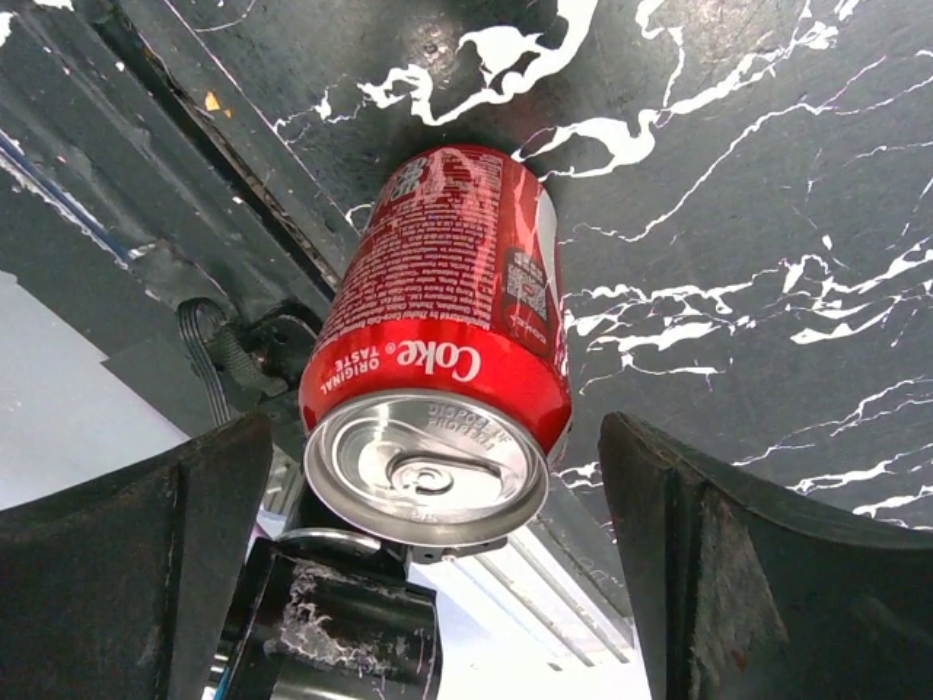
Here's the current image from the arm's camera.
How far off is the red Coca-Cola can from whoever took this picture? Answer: around 0.110 meters
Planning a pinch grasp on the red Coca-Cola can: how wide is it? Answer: around 0.056 meters
